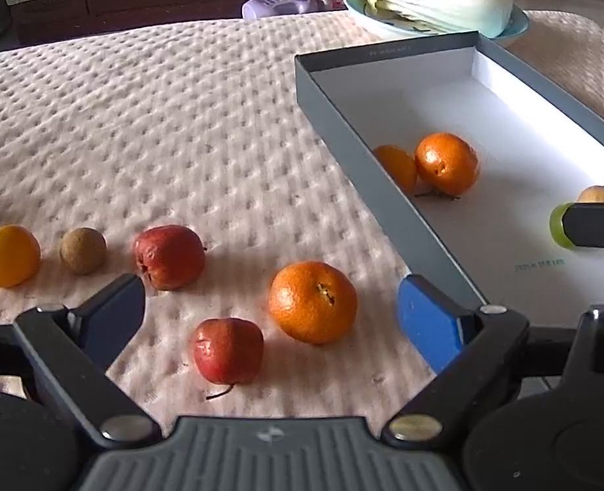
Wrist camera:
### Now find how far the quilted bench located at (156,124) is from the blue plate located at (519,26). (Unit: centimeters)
approx 37 cm

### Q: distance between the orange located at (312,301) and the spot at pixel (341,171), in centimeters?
Approximately 13 cm.

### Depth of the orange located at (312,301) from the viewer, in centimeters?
The orange located at (312,301) sits about 21 cm away.

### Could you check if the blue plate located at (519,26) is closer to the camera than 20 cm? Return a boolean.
false

